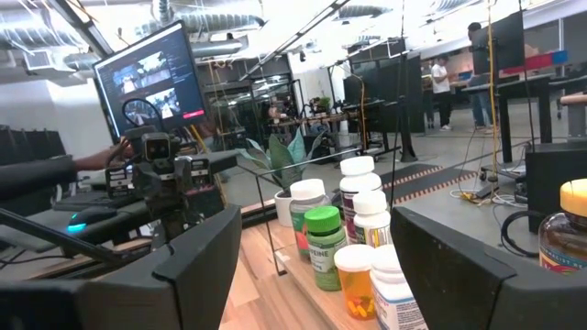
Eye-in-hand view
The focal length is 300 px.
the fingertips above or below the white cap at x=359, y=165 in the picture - below
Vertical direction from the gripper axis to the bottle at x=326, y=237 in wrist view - down
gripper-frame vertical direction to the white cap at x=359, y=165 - down
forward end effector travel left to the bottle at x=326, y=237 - 0.205 meters
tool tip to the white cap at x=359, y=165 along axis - 0.325 meters
